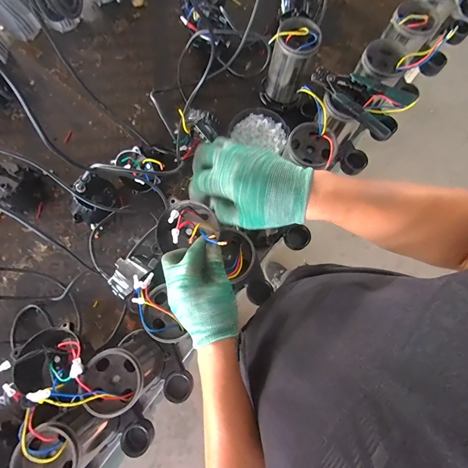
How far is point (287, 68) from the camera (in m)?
0.599
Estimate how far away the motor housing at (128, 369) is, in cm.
48.7
